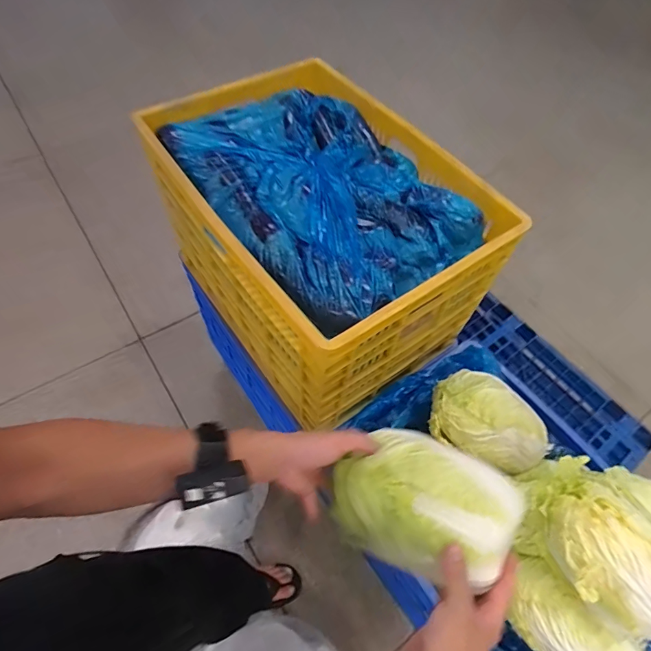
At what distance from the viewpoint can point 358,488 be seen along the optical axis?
495 millimetres

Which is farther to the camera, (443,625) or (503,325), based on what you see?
(503,325)

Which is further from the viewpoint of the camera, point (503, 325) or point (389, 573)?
point (503, 325)

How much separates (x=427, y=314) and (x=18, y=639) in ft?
2.328

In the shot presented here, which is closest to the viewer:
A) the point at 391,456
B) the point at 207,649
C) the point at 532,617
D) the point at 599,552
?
the point at 391,456

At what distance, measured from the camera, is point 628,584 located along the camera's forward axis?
61.4 cm

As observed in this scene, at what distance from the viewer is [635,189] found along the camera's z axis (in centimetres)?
146.9

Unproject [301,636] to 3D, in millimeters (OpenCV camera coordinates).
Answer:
(-64, 812, 1108)

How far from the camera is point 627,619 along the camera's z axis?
611 millimetres

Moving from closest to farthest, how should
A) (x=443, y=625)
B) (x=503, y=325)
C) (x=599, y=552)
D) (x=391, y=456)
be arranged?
(x=443, y=625) → (x=391, y=456) → (x=599, y=552) → (x=503, y=325)

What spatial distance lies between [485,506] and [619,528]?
34.2 centimetres

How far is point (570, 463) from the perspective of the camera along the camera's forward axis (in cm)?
76.4

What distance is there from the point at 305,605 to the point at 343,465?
90.1cm

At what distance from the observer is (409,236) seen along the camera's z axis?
0.724 metres

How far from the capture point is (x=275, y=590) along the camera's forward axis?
3.887ft

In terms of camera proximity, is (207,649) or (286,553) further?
(286,553)

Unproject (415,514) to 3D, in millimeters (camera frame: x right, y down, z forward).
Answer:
(99, 209, 469)

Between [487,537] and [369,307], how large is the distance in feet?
1.124

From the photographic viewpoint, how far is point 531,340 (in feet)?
5.042

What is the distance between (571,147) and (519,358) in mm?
872

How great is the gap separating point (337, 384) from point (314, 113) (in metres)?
0.587

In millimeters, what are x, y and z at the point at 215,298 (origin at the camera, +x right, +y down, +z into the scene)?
(-279, -69, 1071)

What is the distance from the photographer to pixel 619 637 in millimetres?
667
